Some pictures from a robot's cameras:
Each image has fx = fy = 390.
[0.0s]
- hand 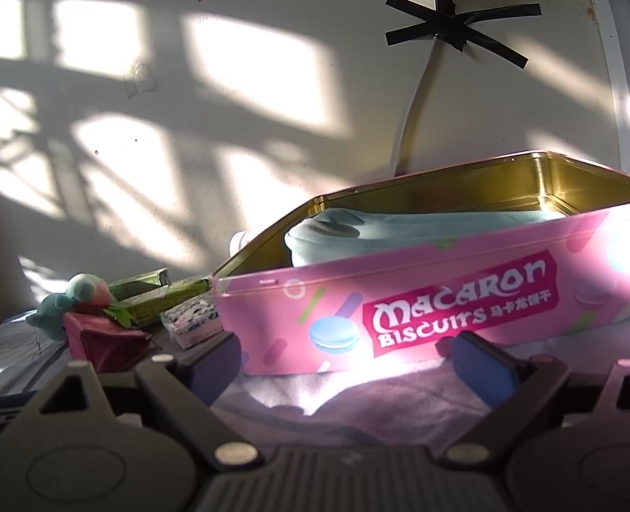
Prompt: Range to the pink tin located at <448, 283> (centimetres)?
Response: About 19.6 cm

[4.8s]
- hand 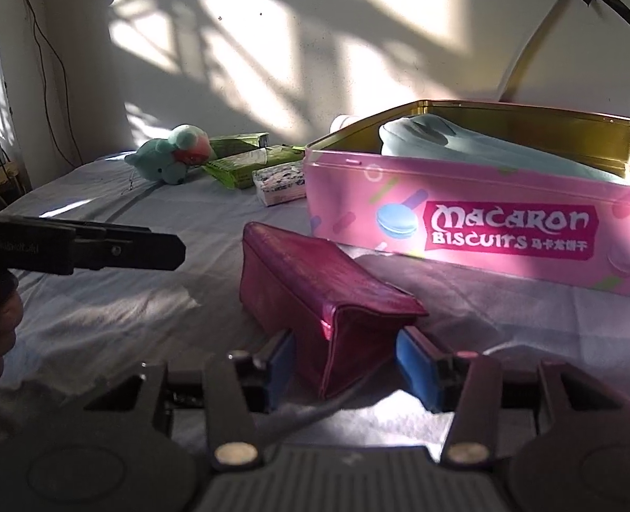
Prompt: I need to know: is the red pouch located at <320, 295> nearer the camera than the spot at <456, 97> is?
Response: Yes

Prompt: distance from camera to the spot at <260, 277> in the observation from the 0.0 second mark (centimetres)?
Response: About 22.5 cm

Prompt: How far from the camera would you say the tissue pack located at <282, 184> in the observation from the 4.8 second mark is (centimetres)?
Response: About 37.1 cm

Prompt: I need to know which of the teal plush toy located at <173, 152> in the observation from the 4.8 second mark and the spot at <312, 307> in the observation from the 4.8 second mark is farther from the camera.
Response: The teal plush toy located at <173, 152> in the observation from the 4.8 second mark

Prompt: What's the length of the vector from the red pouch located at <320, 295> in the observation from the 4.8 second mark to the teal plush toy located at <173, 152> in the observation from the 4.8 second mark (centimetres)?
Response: About 40.2 cm

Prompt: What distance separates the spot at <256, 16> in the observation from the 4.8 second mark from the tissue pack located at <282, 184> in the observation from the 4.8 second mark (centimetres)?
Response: About 33.8 cm

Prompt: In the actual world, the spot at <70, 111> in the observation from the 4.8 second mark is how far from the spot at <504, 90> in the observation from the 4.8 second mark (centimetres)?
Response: About 91.6 cm

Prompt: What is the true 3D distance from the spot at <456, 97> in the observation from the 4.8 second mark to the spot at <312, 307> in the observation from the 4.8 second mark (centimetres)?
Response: About 44.9 cm

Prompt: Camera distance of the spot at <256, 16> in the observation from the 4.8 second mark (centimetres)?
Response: About 51.8 cm

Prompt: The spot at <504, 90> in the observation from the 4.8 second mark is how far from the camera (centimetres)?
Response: About 44.5 cm

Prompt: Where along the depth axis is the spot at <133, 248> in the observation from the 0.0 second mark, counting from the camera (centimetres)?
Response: About 57.1 cm

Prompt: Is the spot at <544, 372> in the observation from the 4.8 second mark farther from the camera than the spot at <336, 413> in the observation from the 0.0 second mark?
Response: No

